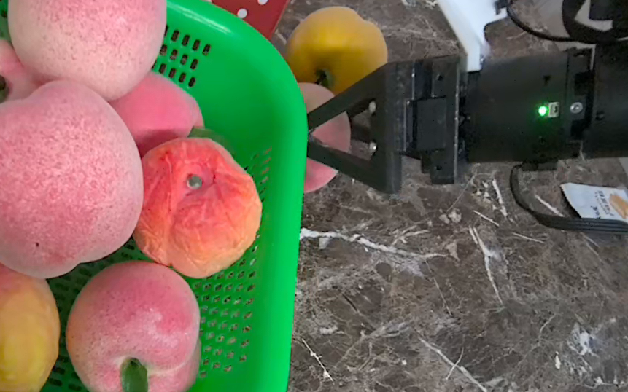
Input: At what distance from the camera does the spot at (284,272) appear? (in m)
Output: around 0.255 m
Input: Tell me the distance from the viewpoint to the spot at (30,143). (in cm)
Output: around 16.8 cm
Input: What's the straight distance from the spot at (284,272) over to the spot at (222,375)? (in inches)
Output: around 2.3 in
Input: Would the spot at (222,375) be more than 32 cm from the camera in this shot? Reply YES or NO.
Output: NO
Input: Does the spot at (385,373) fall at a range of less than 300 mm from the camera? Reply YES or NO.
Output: NO
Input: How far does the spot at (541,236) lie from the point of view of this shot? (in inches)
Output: around 22.6 in
